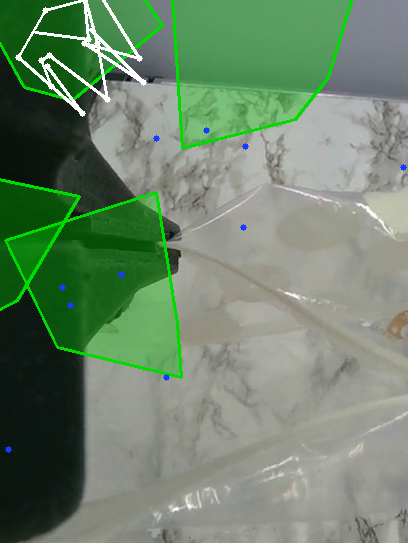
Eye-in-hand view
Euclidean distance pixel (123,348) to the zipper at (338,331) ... 6.6in
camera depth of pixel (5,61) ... 1.2in
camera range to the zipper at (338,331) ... 14.5in
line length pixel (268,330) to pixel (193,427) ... 3.8in
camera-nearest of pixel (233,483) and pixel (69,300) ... Pixel (69,300)
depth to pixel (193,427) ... 12.9in
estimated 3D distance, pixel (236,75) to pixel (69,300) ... 25.3in
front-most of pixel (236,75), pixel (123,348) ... Pixel (123,348)
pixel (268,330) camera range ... 14.6in
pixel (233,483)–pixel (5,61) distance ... 12.4in
